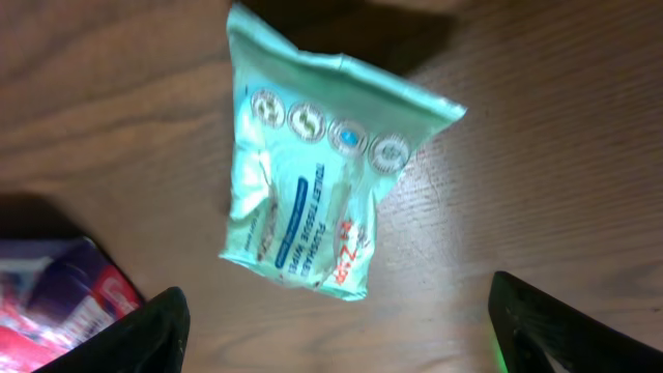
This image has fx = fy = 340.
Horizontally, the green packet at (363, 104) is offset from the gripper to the right.
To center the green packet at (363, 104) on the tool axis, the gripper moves 1.2 cm right and 4.8 cm up.
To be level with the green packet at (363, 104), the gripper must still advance 4.5 cm.
